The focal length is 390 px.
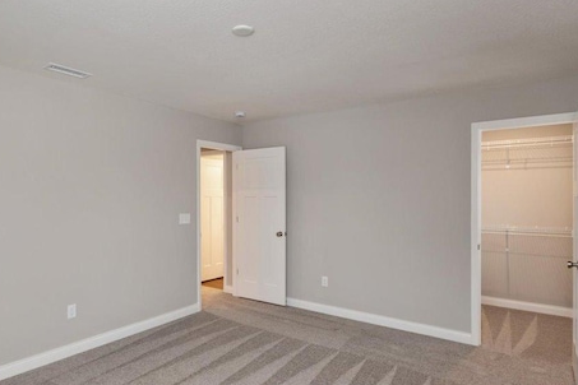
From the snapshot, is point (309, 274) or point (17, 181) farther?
point (309, 274)

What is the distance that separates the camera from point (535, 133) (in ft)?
17.1

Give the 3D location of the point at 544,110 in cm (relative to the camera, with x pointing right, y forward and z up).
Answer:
(224, 377, 72)

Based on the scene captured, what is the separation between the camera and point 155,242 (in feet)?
13.7

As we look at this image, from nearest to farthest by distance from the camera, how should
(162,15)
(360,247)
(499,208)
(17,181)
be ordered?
(162,15), (17,181), (360,247), (499,208)

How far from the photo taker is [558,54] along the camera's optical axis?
10.2 feet

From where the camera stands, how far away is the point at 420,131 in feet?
14.1

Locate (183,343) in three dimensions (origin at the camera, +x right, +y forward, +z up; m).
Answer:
(-1.03, 3.62, -1.47)

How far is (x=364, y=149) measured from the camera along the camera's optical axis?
4626 mm

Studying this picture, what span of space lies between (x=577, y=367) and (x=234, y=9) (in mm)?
3445

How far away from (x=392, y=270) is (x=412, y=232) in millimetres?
483

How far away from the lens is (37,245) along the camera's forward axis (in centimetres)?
307

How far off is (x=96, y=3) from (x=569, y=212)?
219 inches

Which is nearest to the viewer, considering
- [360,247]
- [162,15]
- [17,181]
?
[162,15]

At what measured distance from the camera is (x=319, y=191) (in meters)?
4.92

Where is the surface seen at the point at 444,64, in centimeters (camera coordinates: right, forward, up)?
(120, 325, 100)

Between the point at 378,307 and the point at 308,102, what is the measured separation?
8.03ft

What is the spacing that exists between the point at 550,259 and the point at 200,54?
4921 mm

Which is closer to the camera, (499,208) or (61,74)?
(61,74)

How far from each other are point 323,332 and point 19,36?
371 cm

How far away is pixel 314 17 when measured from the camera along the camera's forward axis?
92.4 inches

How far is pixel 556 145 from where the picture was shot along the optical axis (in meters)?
5.21

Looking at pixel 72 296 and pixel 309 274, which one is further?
pixel 309 274
